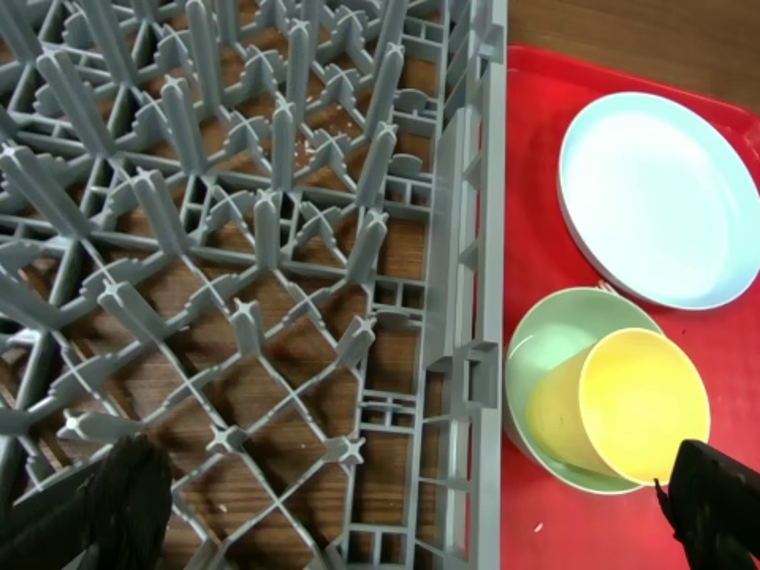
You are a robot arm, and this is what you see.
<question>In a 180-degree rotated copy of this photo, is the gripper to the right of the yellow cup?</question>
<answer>yes</answer>
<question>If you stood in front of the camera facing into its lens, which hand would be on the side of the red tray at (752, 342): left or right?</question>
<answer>left</answer>
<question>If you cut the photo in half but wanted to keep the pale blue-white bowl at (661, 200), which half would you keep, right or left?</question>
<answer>right</answer>
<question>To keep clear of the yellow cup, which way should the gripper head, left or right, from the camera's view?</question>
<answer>left</answer>
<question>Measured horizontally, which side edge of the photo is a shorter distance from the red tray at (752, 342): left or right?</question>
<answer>right</answer>
